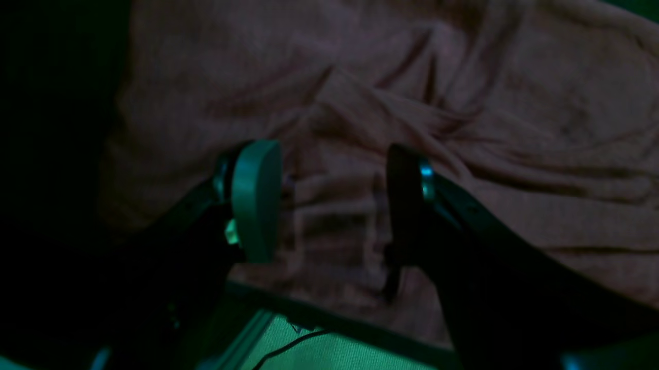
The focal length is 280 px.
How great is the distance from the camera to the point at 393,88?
0.164 meters

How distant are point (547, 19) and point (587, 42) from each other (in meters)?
0.025

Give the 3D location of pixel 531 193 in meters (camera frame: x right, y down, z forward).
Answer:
(0.112, 0.005, 0.157)

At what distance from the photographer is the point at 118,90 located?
7.50 inches

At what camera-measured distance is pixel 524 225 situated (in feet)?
0.519

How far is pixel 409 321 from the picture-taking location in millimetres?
170

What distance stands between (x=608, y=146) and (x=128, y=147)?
0.292 m

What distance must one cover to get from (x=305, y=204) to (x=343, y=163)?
0.034 metres

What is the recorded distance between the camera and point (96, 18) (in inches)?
7.52

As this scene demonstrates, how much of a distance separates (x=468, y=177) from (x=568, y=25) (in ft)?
0.323

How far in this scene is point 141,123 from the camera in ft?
0.615

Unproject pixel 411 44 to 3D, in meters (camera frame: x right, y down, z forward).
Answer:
(0.048, -0.083, 0.166)

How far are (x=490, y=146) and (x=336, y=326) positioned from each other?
146 millimetres

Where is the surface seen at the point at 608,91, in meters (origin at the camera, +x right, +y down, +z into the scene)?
(0.153, -0.051, 0.152)

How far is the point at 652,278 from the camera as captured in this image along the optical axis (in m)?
0.156

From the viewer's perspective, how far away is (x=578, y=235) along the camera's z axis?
0.155 m

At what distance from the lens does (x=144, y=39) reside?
187mm

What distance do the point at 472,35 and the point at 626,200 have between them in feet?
0.405
